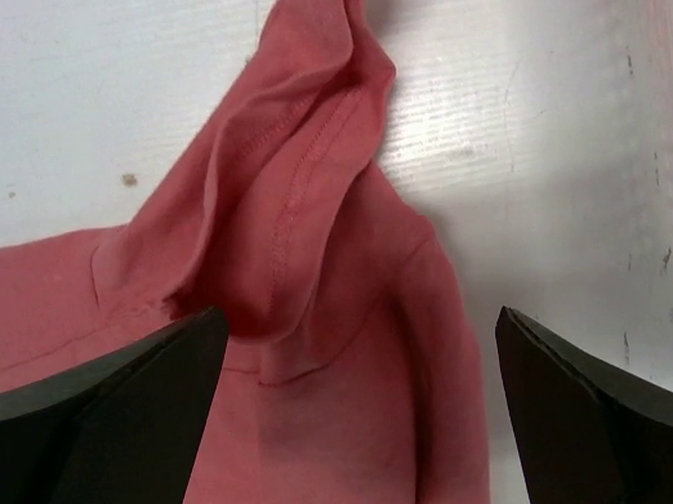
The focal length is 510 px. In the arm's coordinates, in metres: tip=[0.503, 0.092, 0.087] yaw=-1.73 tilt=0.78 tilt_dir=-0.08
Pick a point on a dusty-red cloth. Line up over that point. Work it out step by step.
Dusty-red cloth: at (343, 455)
Spot straight below the gripper: (377, 286)
Gap right in the picture ≈ -0.014 m
Gap up in the picture ≈ -0.072 m
Picture right, in the arm's axes = (cos(yaw), sin(yaw)) = (cos(-1.73), sin(-1.73)) = (-0.159, -0.987)
Picture up, in the arm's axes = (-sin(yaw), cos(yaw)) = (0.987, -0.159)
Move = gap right × picture right + gap up × picture up = -0.014 × (-0.159, -0.987) + (-0.072) × (0.987, -0.159) = (-0.069, 0.025) m
Target = tip + move = (0.503, 0.092) + (-0.069, 0.025) = (0.434, 0.117) m
Length of the move = √((-0.069)² + 0.025²) = 0.073 m
Lined up to begin with (within 0.02 m)? 0.073 ≥ 0.02, so no
